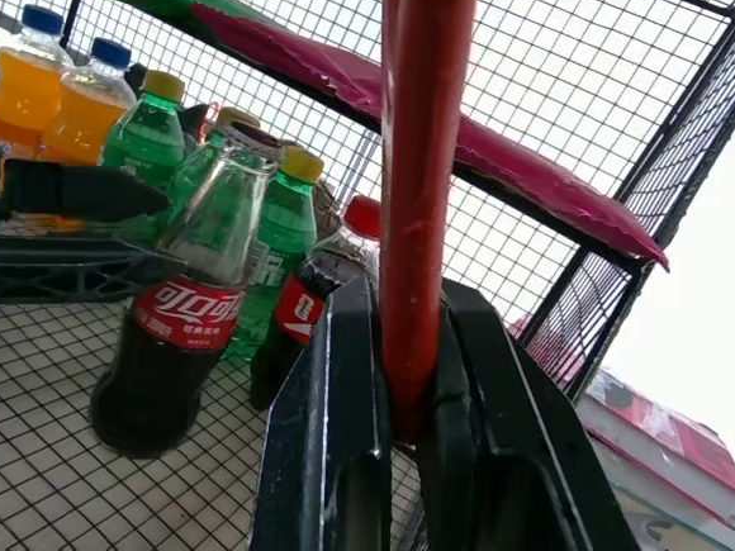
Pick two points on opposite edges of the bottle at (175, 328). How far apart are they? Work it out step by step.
Physical size ≈ 17.1 cm
Endpoints: (123, 453), (252, 149)
Size in pixels = √((252 - 123)² + (453 - 149)²) = 330 px
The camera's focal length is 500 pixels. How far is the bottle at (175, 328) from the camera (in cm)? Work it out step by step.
Depth = focal length · physical size / size in pixels = 500 · 17.1 / 330 = 25.9 cm
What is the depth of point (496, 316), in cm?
7.5
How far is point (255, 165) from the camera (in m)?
0.240
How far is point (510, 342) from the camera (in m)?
0.070
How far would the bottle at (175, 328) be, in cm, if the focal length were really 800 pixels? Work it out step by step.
Depth = focal length · physical size / size in pixels = 800 · 17.1 / 330 = 41.5 cm
